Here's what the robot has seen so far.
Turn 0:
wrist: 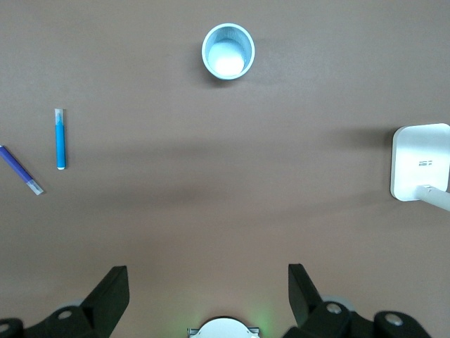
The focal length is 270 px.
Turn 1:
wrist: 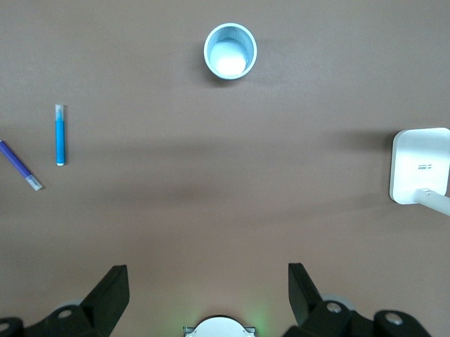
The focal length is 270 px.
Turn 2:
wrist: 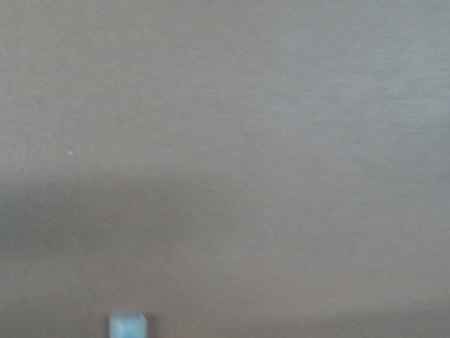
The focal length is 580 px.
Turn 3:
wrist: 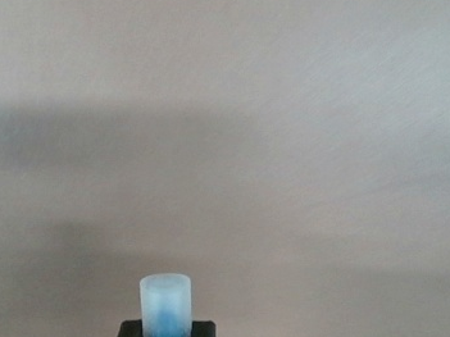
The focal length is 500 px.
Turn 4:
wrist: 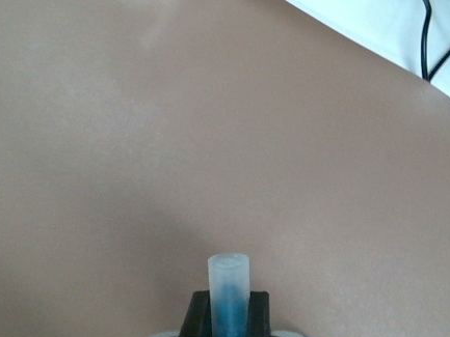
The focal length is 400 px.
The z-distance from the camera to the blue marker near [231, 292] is 147 millimeters.
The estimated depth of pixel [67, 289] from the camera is 431 millimeters.
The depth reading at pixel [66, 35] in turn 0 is 538 millimeters.
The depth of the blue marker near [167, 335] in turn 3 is 145 millimeters.
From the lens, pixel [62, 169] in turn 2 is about 243 millimeters away.
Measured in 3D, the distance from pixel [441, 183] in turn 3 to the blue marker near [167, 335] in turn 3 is 166 millimeters.
